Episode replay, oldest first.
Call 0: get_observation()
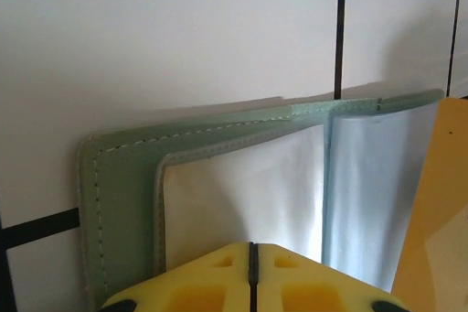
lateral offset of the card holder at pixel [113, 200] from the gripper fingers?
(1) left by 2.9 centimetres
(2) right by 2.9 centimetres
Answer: 1
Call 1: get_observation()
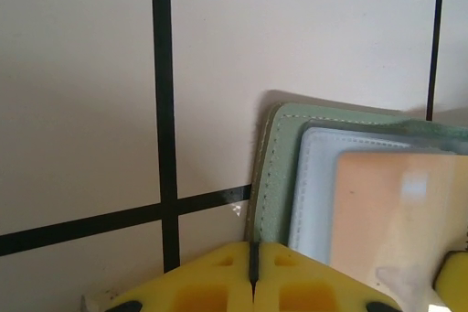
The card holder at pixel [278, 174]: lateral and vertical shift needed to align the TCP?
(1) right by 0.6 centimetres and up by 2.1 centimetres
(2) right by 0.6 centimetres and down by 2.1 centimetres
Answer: 1
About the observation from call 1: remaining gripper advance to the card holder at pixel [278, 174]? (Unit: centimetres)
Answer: 0.9 centimetres
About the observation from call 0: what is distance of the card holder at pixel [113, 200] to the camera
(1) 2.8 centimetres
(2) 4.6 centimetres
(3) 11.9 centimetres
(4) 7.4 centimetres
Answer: 4
